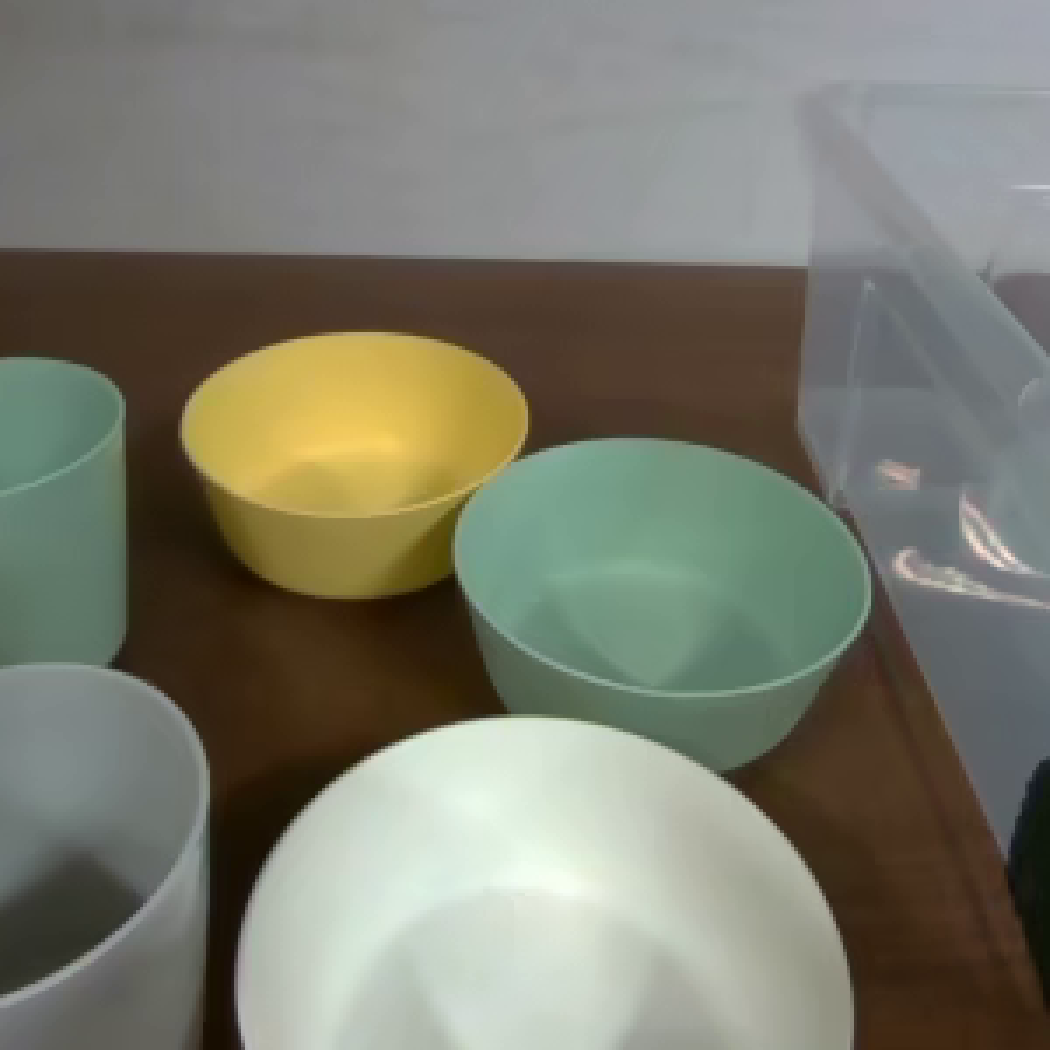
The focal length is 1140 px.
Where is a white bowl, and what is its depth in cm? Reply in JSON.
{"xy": [533, 894], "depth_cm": 27.4}
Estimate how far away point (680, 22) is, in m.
0.56
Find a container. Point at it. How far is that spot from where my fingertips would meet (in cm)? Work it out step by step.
Where the fingertips would meet: pixel (476, 825), depth: about 9.5 cm
Container: pixel (666, 582), depth: about 38.7 cm
Forward = object depth - fingertip depth = 38.7 - 9.5 = 29.2 cm
Right of the fingertips: about 6.2 cm
Down from the fingertips: about 2.0 cm
Straight-line distance = sqrt(forward^2 + right^2 + down^2) = sqrt(29.2^2 + 6.2^2 + 2.0^2) = 29.9 cm
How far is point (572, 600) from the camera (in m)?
0.38
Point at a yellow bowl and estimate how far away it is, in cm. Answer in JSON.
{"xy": [355, 425], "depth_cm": 44.7}
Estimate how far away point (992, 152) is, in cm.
43.8
